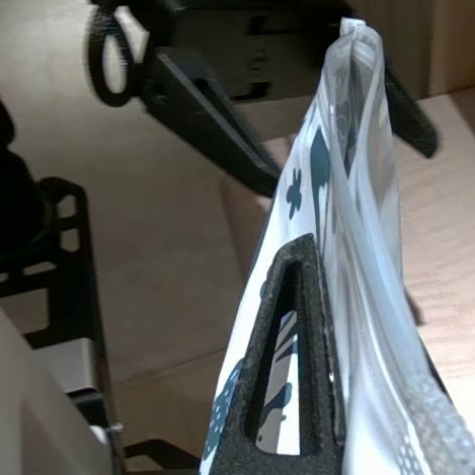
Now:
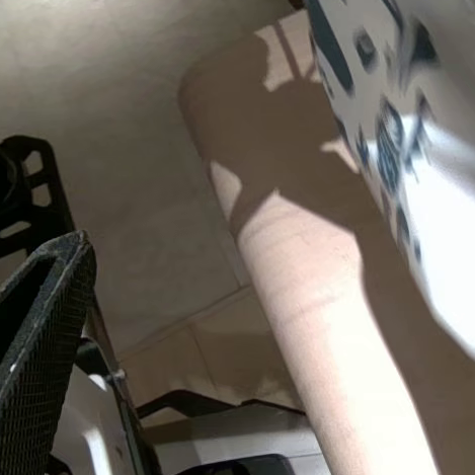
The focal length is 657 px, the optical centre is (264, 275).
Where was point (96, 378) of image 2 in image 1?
[97, 429]
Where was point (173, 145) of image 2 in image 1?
[189, 194]
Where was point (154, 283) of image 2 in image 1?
[148, 325]
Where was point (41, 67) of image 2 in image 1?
[72, 95]
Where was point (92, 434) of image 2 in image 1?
out of view
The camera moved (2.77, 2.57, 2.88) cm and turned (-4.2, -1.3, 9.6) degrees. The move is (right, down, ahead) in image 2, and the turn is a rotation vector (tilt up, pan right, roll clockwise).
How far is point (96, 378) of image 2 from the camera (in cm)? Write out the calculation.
Same point in image 1: (97, 429)
Lens distortion: small
With the camera's turn undone = (97, 429) rotated by (4.2, 1.3, -9.6) degrees = (139, 402)
Parallax in x = 139 − 96 = 43 px
Pixels from centre = 139 − 264 = -125 px
Depth = (focal length × move right − pixels from centre × move ahead) / parallax = (657 × 2.77 − (-125) × 2.88) / 43 = (1819.89 − (-360)) / 43 = 2179.89 / 43 = 50.7 cm
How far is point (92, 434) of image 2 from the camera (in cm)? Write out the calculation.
Same point in image 1: out of view, so can't triangulate
Estimated depth ≈ 43.8 cm
